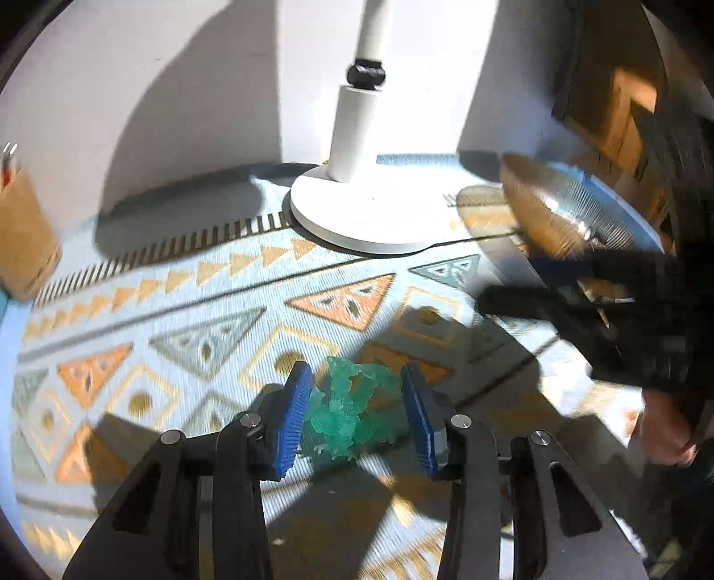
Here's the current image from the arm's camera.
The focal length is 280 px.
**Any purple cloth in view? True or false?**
false

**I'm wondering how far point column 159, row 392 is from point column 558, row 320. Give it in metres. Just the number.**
0.198

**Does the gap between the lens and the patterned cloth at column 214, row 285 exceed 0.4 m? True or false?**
false

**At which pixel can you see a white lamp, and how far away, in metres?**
column 357, row 133, 0.221 m

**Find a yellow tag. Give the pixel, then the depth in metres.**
not visible

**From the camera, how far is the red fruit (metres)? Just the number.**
not in frame

